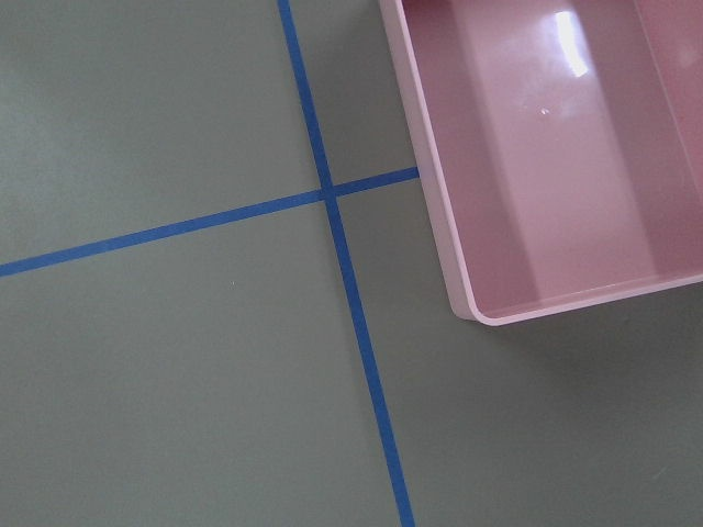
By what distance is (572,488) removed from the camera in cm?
38.2

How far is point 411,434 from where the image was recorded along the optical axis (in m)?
0.389

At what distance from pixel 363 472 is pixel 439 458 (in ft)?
0.194

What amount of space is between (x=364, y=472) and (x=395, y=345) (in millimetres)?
98

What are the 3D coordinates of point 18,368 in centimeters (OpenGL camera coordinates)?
(-26.3, -8.0, -40.0)

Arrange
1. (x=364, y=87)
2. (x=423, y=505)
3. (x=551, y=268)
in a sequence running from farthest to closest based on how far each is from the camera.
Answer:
(x=364, y=87), (x=551, y=268), (x=423, y=505)

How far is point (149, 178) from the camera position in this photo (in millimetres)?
426

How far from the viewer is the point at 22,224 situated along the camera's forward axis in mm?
420

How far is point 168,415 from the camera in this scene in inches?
15.48

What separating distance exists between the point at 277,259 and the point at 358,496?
192 millimetres

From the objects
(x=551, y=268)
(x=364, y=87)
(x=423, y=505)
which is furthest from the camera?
(x=364, y=87)

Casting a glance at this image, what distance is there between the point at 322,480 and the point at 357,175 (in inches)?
9.52

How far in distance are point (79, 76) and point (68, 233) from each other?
140 millimetres

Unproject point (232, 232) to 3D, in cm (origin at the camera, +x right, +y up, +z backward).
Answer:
(-9.8, 2.8, -41.7)

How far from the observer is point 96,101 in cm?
43.8

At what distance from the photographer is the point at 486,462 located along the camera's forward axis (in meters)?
0.385

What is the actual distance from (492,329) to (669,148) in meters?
0.214

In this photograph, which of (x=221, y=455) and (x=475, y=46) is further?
(x=475, y=46)

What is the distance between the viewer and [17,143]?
43.2 centimetres

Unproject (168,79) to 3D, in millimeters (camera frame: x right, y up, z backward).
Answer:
(-158, 161, -440)

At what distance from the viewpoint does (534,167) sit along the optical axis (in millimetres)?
420

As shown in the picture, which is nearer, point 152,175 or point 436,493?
point 436,493
